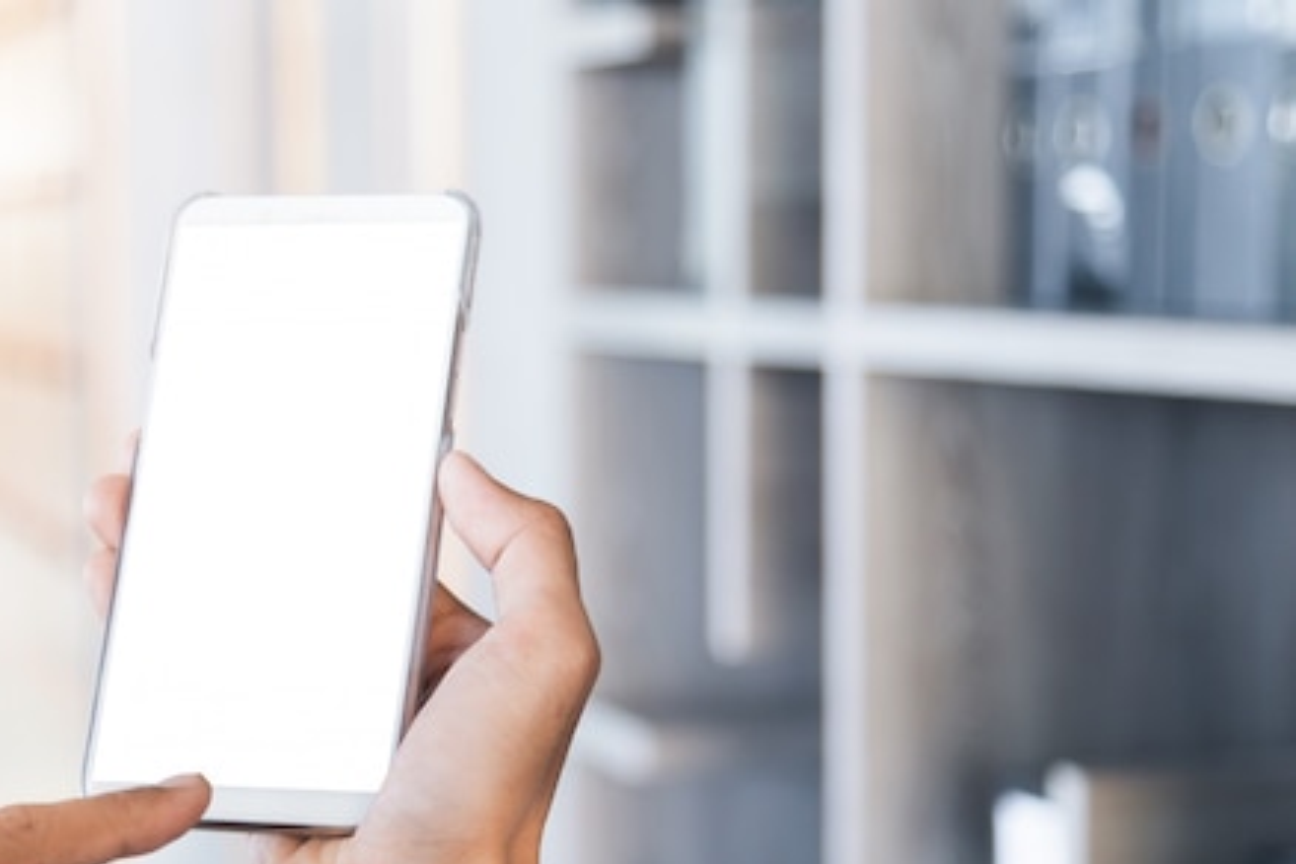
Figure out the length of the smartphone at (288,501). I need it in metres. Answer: 0.148 meters
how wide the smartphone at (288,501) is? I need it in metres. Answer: 0.071 meters
